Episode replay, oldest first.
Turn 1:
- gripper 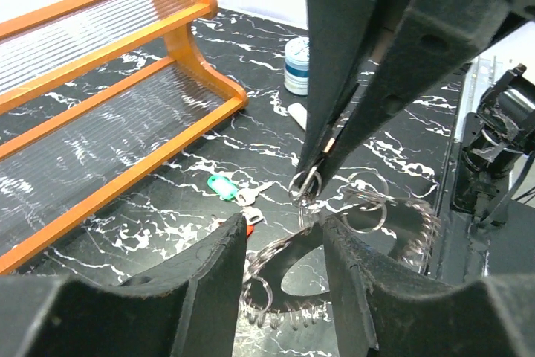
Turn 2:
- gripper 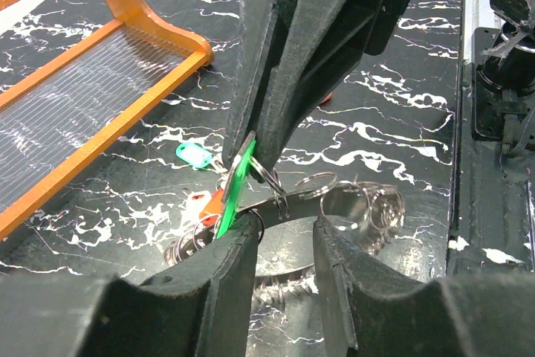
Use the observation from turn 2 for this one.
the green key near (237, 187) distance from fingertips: 1.8 inches.
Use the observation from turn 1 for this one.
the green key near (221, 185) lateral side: Left.
